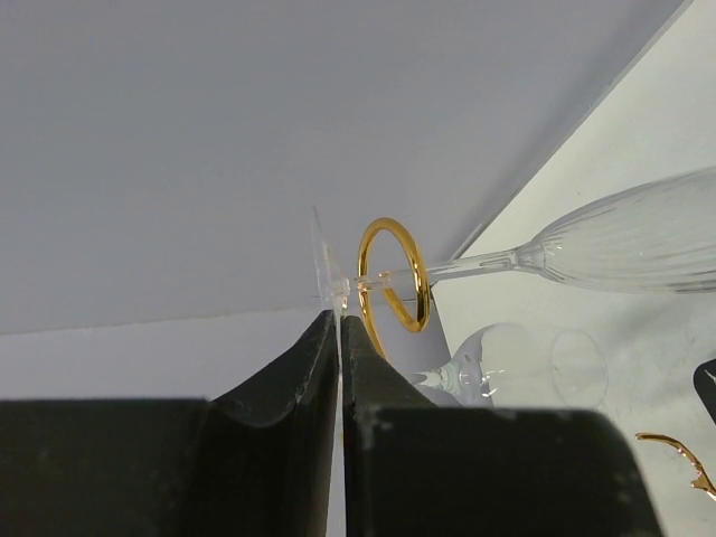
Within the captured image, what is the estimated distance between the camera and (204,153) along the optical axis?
0.371 meters

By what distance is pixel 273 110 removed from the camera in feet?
1.139

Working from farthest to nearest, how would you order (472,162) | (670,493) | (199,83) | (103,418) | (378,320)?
1. (378,320)
2. (472,162)
3. (670,493)
4. (199,83)
5. (103,418)

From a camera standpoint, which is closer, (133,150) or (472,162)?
(133,150)

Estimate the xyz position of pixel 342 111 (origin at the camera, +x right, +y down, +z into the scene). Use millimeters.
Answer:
(-11, -134, 363)

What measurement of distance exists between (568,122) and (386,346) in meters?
0.411

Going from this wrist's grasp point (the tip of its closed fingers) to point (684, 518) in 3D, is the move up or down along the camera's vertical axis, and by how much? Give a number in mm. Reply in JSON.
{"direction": "down", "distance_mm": 166}

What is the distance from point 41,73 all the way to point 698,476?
0.529m

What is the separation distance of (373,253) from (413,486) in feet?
1.842

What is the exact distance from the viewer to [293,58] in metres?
0.310

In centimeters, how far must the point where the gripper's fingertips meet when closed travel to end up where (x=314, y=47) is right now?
23.7

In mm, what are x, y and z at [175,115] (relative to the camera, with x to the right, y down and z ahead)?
(-137, -120, 332)

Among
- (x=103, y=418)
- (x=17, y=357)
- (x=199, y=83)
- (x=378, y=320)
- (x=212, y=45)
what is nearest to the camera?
(x=103, y=418)

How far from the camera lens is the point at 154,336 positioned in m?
0.606

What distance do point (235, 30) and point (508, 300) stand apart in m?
0.394

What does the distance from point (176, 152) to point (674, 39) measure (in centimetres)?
39.5

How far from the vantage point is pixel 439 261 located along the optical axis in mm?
648

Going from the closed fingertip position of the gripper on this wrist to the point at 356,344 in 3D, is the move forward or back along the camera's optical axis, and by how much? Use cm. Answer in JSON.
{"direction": "back", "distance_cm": 4.0}

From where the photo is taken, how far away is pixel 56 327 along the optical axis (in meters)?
0.562

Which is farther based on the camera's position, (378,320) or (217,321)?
(378,320)

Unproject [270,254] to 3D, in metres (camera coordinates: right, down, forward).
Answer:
(-0.104, -0.023, 0.533)

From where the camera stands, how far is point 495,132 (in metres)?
0.425

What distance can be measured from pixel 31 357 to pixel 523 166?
0.638m

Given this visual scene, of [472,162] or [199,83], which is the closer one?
[199,83]

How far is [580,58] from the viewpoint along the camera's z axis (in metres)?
0.367

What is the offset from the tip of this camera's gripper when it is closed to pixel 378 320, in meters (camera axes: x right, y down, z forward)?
(0.042, 0.059, 0.564)

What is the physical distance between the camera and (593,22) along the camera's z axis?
339mm
